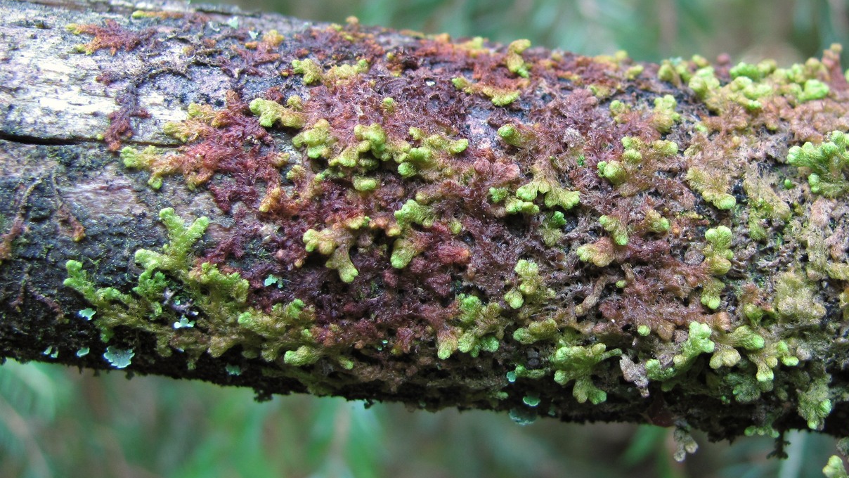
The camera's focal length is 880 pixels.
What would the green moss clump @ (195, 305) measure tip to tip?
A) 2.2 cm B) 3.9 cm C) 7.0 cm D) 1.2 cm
A
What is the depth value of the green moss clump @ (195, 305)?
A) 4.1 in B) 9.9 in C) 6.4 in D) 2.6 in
D
